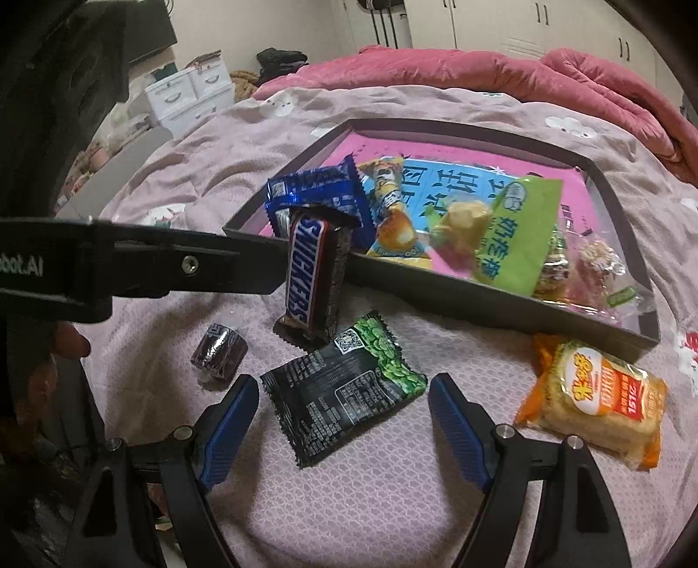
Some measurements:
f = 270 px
Q1. What's the spatial distance between the spot at pixel (203, 230) and the spot at pixel (446, 330), in cm?
A1. Roughly 21.7 cm.

Q2. Which is closer: the spot at pixel (203, 230), the spot at pixel (446, 330)?
A2. The spot at pixel (446, 330).

Q3. Checking: how far is the spot at pixel (293, 201) from my camera right now, in cm?
A3. Roughly 16.5 cm.

Q4. For this image, determine the depth of the spot at pixel (415, 178). (Unit: cm)
A4. Roughly 22.0 cm.

Q5. Quick one: depth of the spot at pixel (201, 383), in cm?
A5. Roughly 14.4 cm.

